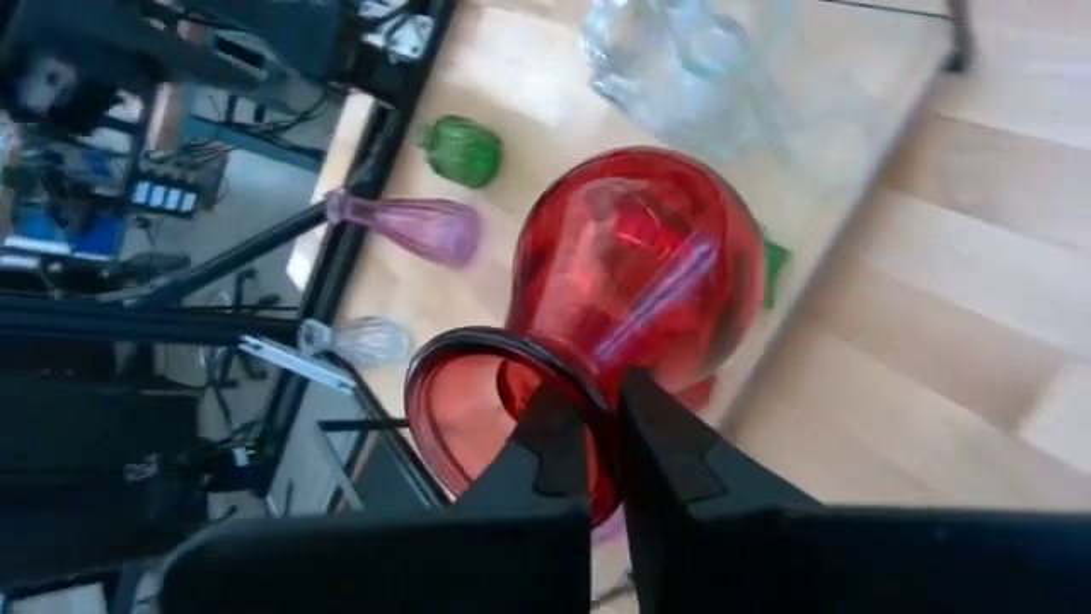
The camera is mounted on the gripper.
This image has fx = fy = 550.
To tow the green vase seen at (461,144) farther from the red vase seen at (638,287), which way should the robot drag it, left or right?
[1] right
[2] left
-> [2] left
Listing the red vase seen at (638,287) and the green vase seen at (461,144) by position from left to right, someone accidentally reversed the order. Which ended up first, the red vase seen at (638,287) or the green vase seen at (461,144)?
[1] the green vase
[2] the red vase
-> [2] the red vase
With focus locked on the red vase seen at (638,287), does the green vase seen at (461,144) sit behind the focus or in front of the focus?
[1] behind the focus
[2] in front of the focus
-> [1] behind the focus
